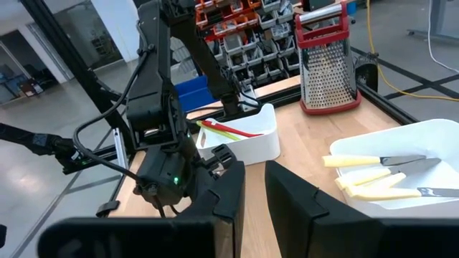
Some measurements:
**Estimate the camera's range to the cream-handled knife at <333, 160>.**
Roughly 358 millimetres.

**distance left right from fingers to the cream-handled knife at <333, 160>?**
Right by 148 millimetres.

